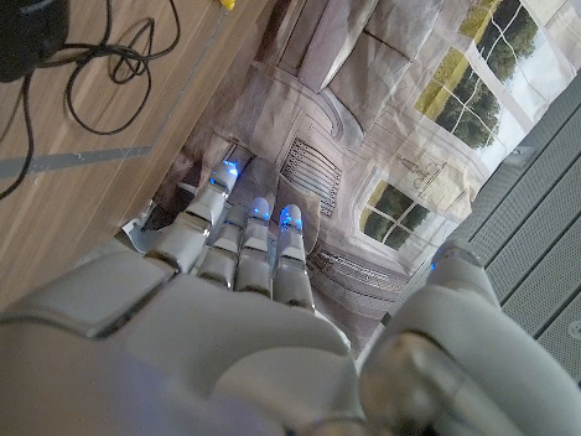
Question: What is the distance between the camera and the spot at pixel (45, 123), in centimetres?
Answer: 22.4

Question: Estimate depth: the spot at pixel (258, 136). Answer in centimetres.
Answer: 72.0

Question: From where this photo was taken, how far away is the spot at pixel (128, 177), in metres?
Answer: 0.488

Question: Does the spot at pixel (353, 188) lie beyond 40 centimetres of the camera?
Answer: Yes

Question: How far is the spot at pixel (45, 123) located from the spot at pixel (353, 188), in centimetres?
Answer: 72.3

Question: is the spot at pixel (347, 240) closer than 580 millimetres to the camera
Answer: No

